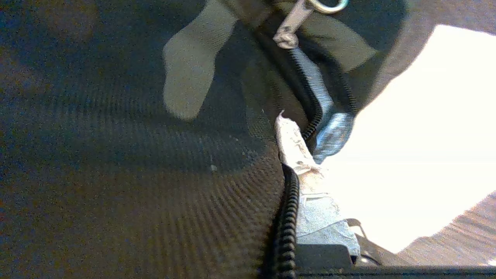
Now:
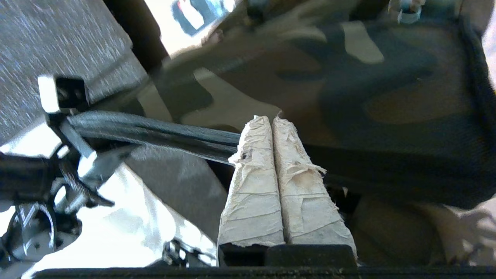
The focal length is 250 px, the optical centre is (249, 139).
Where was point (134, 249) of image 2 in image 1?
out of view
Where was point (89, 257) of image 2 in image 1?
out of view
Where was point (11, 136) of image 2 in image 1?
out of view
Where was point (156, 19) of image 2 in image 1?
out of view
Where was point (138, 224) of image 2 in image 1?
out of view
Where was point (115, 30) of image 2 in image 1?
out of view
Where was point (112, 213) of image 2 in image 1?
out of view
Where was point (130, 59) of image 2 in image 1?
out of view
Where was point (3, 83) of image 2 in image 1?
out of view
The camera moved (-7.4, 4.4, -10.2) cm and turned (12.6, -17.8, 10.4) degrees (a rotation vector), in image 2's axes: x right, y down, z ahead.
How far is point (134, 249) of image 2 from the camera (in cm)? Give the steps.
Match in image 1: out of view, so can't triangulate
Depth: about 75.5 cm
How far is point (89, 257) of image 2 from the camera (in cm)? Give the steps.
Match in image 1: out of view, so can't triangulate
Depth: about 69.2 cm
